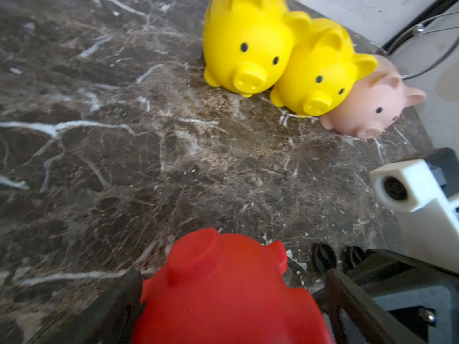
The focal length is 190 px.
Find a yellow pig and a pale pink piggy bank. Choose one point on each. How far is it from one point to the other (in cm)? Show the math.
Yellow pig: at (252, 30), depth ≈ 18.0 cm
Pale pink piggy bank: at (376, 101), depth ≈ 25.6 cm
Gap across the image ≈ 17.7 cm
Depth gap = 25.6 - 18.0 = 7.6 cm
Total distance = sqrt(gap across the image^2 + depth gap^2) = sqrt(17.7^2 + 7.6^2) = 19.3 cm
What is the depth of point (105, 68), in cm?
19.7
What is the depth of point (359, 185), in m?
0.318
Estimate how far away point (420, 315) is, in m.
0.124
